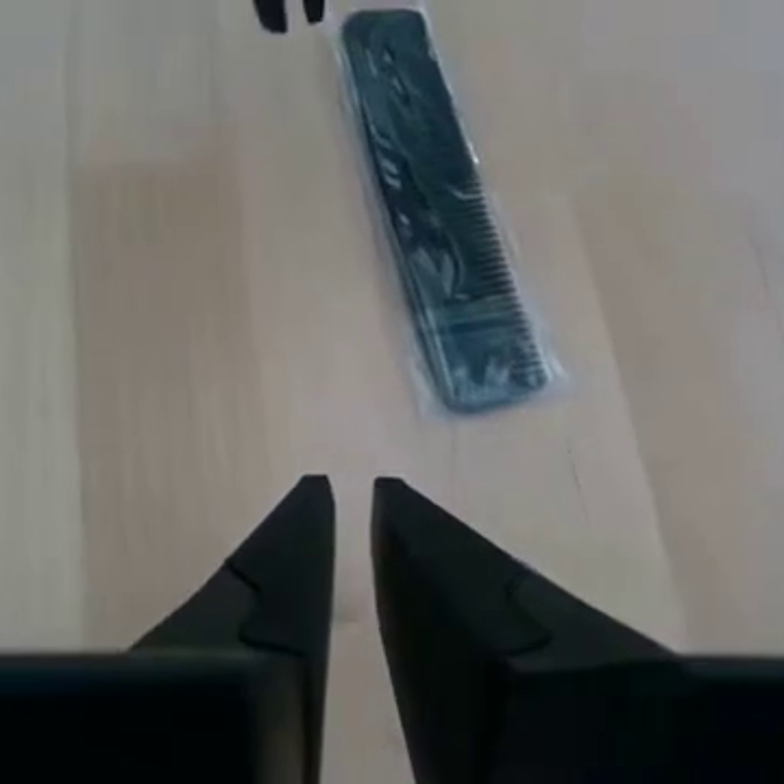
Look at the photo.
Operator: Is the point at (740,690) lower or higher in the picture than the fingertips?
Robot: lower
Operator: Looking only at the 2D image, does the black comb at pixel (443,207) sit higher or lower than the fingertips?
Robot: higher
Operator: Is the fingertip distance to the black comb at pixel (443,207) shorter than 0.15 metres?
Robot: yes
